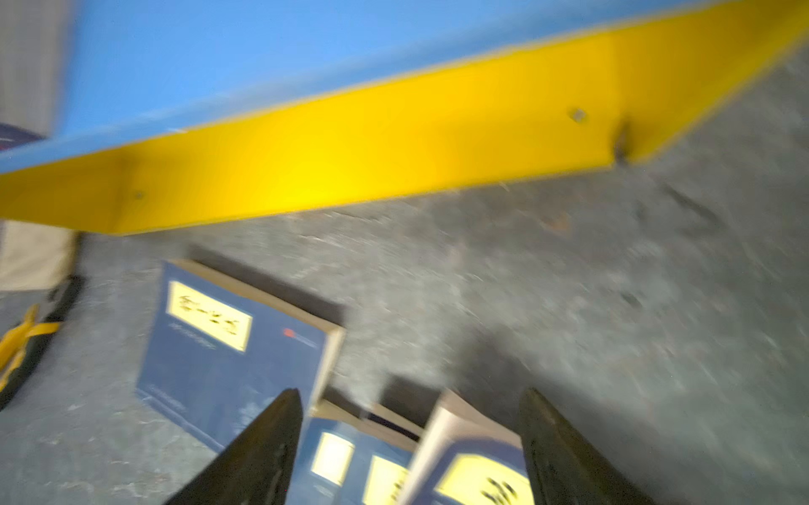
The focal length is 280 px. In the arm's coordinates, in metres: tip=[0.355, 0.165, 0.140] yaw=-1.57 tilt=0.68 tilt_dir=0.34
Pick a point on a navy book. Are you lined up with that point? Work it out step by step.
Navy book: at (237, 346)
Where the gripper would land, going straight down: (447, 343)
Offset right in the picture ≈ -0.176 m
Offset up in the picture ≈ -0.006 m
Picture right, in the arm's axes = (cos(yaw), sin(yaw)) = (cos(-1.57), sin(-1.57)) = (0.001, -1.000)
Picture up, in the arm's axes = (-sin(yaw), cos(yaw)) = (1.000, 0.001)
Move = offset right × picture right + offset up × picture up = -0.176 × (0.001, -1.000) + (-0.006) × (1.000, 0.001) = (-0.006, 0.176) m
Target = tip + move = (0.355, 0.165) + (-0.006, 0.176) = (0.349, 0.341) m
Distance to move = √((-0.006)² + 0.176²) = 0.176 m
Lined up (within 0.02 m)? 0.176 ≥ 0.02, so no
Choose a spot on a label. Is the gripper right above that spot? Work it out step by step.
Label: at (215, 318)
Where the gripper would land, going straight down: (447, 343)
Offset right in the picture ≈ -0.201 m
Offset up in the picture ≈ 0.016 m
Picture right, in the arm's axes = (cos(yaw), sin(yaw)) = (cos(-1.57), sin(-1.57)) = (0.001, -1.000)
Picture up, in the arm's axes = (-sin(yaw), cos(yaw)) = (1.000, 0.001)
Move = offset right × picture right + offset up × picture up = -0.201 × (0.001, -1.000) + 0.016 × (1.000, 0.001) = (0.016, 0.201) m
Target = tip + move = (0.355, 0.165) + (0.016, 0.201) = (0.371, 0.366) m
Distance to move = √(0.016² + 0.201²) = 0.202 m
Lined up (within 0.02 m)? 0.202 ≥ 0.02, so no
